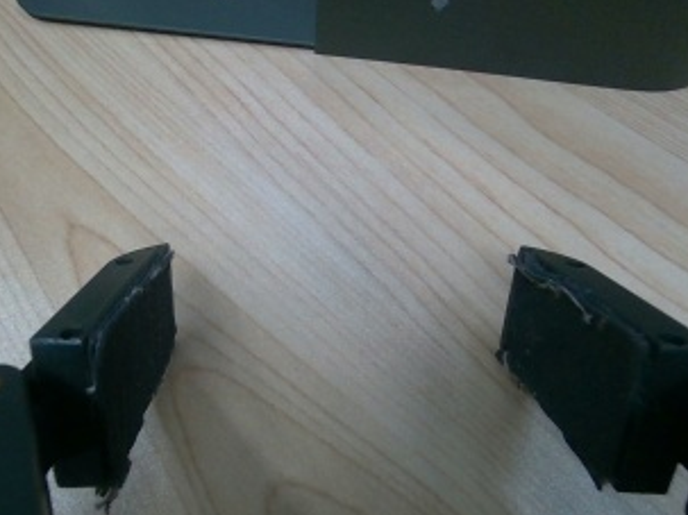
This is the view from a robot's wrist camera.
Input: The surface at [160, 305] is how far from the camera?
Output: Approximately 8.1 centimetres.
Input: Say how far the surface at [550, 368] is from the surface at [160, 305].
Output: Estimated: 6.4 centimetres.
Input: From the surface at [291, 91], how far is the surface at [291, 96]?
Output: 0.2 centimetres
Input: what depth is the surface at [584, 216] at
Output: The camera is 12.8 centimetres from the surface at [584, 216].
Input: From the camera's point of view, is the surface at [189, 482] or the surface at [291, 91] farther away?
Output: The farther one is the surface at [291, 91].
